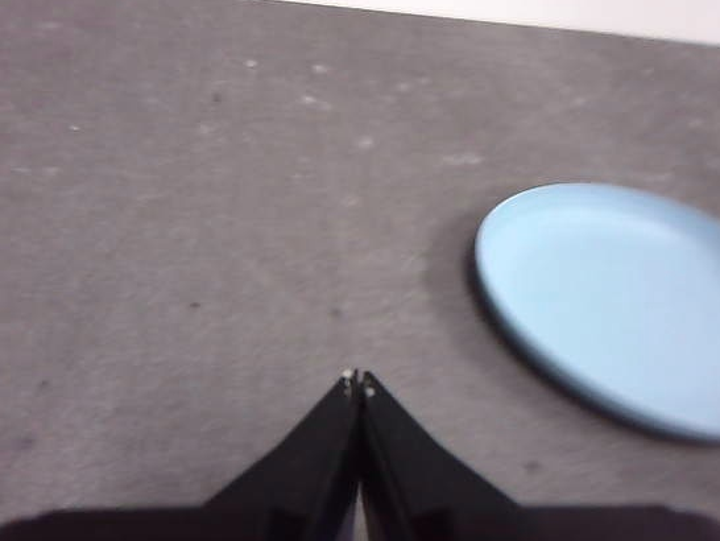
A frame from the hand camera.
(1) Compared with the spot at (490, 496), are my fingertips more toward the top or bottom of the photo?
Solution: top
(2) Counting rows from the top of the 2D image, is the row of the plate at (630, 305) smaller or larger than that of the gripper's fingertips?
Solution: smaller
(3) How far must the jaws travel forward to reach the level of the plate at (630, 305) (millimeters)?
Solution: 223 millimeters
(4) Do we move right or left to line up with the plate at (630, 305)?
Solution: right
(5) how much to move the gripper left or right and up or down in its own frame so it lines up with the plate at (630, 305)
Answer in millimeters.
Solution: 161 millimeters right / 73 millimeters down
